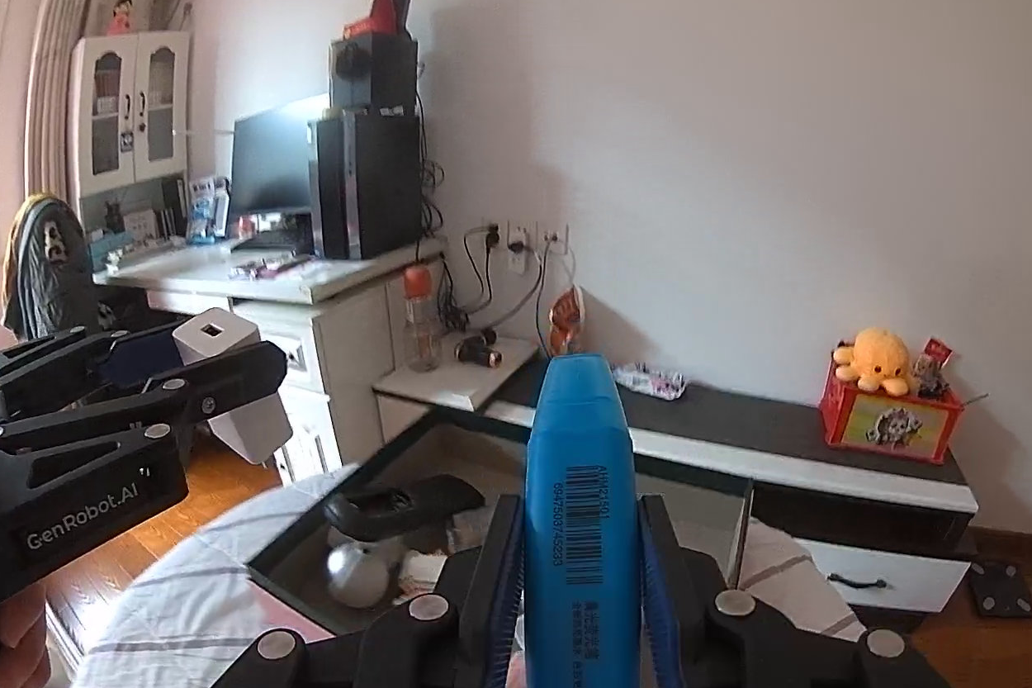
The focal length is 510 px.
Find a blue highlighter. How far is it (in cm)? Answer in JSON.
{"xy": [583, 562], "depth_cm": 9.8}
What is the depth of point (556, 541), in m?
0.101
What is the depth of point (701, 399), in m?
1.269
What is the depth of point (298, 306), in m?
1.000
